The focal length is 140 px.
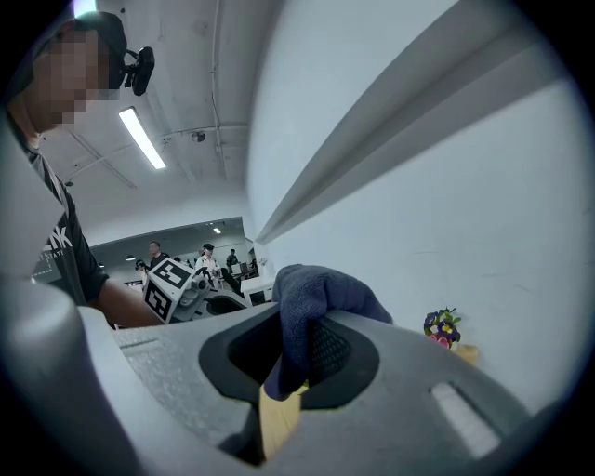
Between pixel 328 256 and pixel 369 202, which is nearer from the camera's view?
pixel 369 202

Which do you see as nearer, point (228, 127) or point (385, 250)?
point (385, 250)

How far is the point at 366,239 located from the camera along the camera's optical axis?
0.55 metres

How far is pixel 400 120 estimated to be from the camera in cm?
29.8

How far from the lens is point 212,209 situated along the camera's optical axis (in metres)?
2.78

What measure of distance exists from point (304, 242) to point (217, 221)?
2533 millimetres

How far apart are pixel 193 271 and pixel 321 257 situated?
0.77m

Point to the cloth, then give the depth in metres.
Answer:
[315, 295], 0.086 metres

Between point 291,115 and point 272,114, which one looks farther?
point 272,114

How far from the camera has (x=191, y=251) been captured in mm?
3509

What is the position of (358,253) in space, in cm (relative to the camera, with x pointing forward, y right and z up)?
(60.4, 28.3, -8.0)

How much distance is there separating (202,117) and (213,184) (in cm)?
163.3

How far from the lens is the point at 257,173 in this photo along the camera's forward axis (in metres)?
1.47

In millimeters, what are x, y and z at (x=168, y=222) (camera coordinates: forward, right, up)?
(2408, -2701, 276)

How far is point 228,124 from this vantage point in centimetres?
160.6

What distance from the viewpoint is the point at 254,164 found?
158.8 centimetres

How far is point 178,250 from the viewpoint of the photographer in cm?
337.7

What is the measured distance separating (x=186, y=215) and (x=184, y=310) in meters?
3.27
